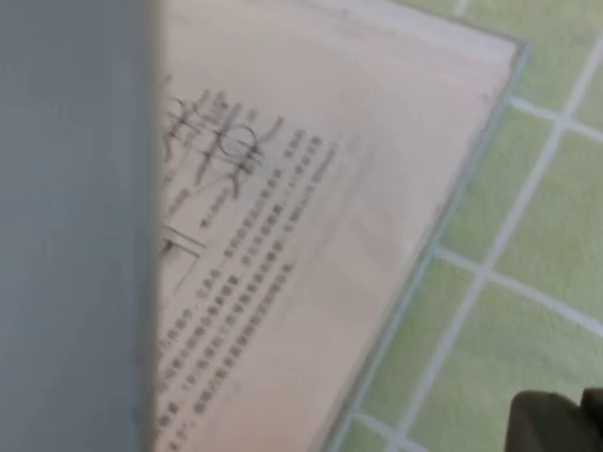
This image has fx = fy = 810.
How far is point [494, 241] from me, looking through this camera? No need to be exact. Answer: ~24 cm
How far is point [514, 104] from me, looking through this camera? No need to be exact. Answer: ~26 cm
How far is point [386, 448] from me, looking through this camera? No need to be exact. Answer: ~22 cm
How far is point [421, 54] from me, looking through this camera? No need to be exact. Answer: ~27 cm
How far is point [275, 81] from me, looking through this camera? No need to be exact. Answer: ~26 cm
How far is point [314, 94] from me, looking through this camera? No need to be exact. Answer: ~26 cm
